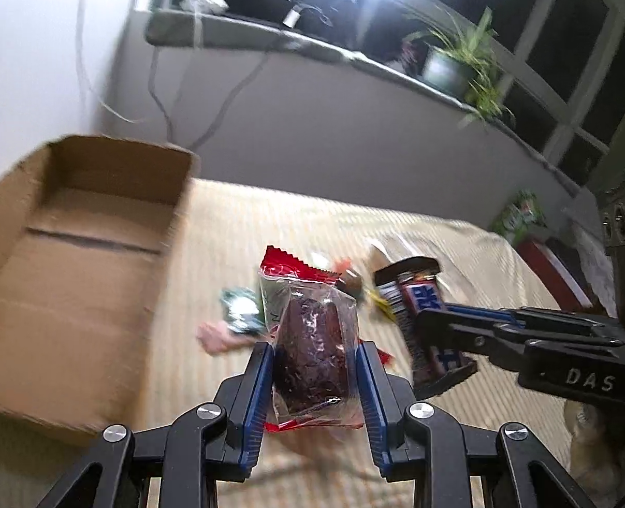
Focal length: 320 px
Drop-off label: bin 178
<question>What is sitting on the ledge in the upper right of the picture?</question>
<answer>A potted green plant.</answer>
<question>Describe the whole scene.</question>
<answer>A gripper with blue-lined fingers is around a clear and red package holding something dark brown. Behind it, a few small wrapped items lie on a pale striped cloth, with an open cardboard box to the left. A grey wall, a window ledge with a plant, and part of another black gripper are also in view.</answer>
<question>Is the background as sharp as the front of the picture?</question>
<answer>No, it looks blurrier.</answer>
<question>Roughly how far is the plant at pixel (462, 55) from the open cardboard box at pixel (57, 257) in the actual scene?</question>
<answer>Just about 88.4 cm.</answer>
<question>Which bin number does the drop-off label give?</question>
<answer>The label gives bin 178.</answer>
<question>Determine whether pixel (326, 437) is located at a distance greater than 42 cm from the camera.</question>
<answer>no</answer>
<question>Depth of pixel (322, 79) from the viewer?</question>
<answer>Maybe 59.9 cm.</answer>
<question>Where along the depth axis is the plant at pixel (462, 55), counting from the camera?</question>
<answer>That's 63.1 cm.</answer>
